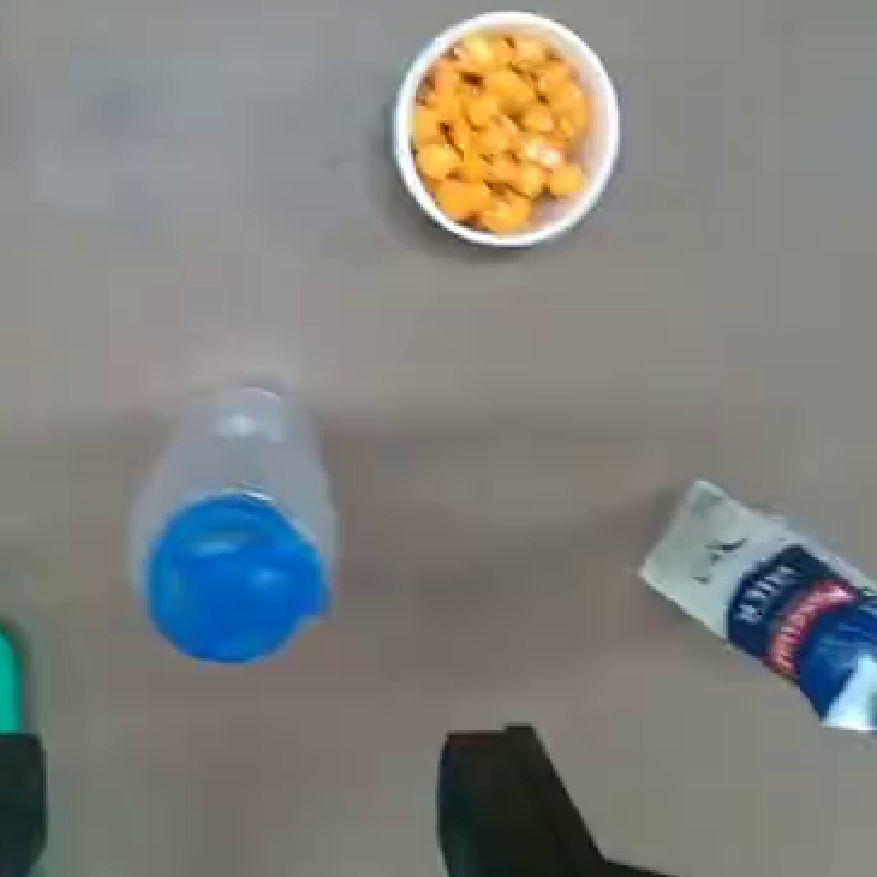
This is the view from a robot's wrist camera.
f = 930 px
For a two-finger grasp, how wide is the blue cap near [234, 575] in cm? 6.1cm
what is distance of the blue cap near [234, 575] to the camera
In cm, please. 33.2cm
